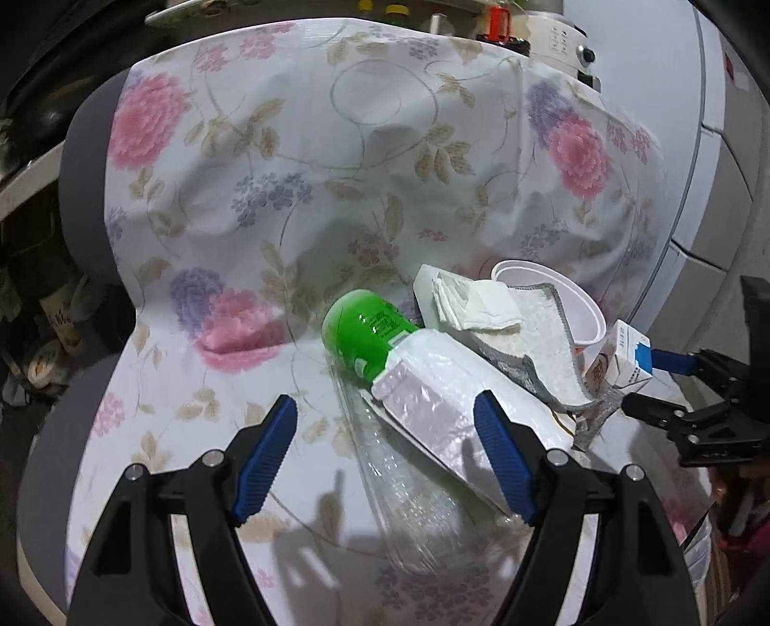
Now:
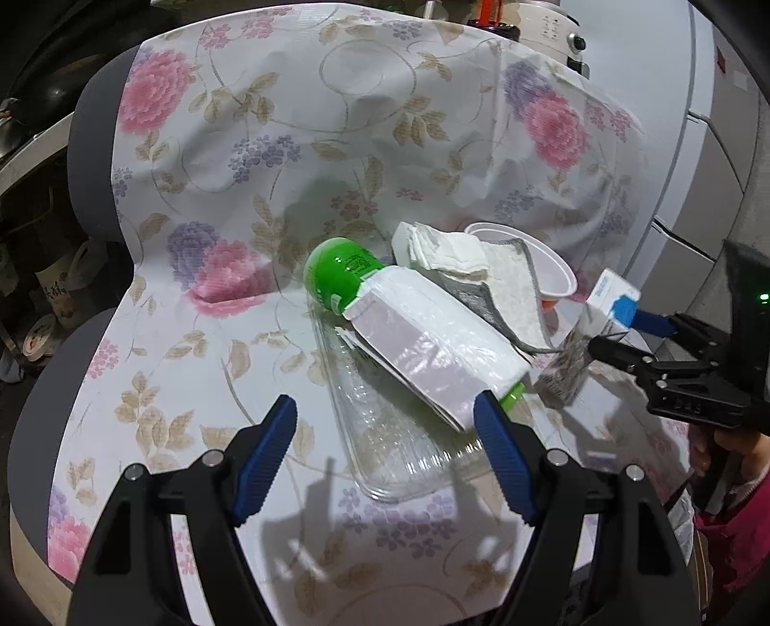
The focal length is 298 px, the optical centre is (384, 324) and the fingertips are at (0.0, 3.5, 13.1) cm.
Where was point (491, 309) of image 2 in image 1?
[533, 379]
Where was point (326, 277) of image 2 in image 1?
[349, 339]
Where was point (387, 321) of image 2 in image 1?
[421, 400]
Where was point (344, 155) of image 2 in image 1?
[361, 194]
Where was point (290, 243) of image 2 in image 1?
[304, 292]
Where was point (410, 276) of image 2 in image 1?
[442, 343]
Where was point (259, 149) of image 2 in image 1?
[265, 189]
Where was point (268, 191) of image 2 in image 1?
[277, 237]
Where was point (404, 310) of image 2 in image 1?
[440, 387]
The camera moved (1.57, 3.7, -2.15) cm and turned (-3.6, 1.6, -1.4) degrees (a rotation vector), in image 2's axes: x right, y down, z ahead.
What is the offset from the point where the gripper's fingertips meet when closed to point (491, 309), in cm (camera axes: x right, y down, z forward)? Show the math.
In image 1: (533, 379)
Lens distortion: too large to triangulate
Depth ~ 19.5 cm
Right of the camera ~ 7.4 cm
Down from the camera ~ -1.0 cm
From the fingertips = (right, down, depth) - fingertips = (7.4, -1.0, 19.5) - (0.0, 3.5, 13.1) = (7.4, -4.5, 6.4) cm
Between the fingers? no
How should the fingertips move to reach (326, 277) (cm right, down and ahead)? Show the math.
In image 1: (349, 339)
Lens distortion: small
Without the rotation = (349, 339) rotated by (3.6, -1.6, 1.4) degrees = (340, 319)
Parallax in y = 319 - 277 = 42 px
Pixels from centre = 319 - 324 = -5 px
Depth = (focal length * move down - pixels from centre * move ahead) / parallax = (298 * 3.7 - (-5) * (-2.15)) / 42 = (1102.6 - 10.75) / 42 = 1091.85 / 42 = 26.0 cm
Right of the camera ~ -5.2 cm
Down from the camera ~ -4.2 cm
From the fingertips = (right, down, depth) - fingertips = (-5.2, -4.2, 26.0) - (0.0, 3.5, 13.1) = (-5.2, -7.7, 12.9) cm
Between the fingers? no
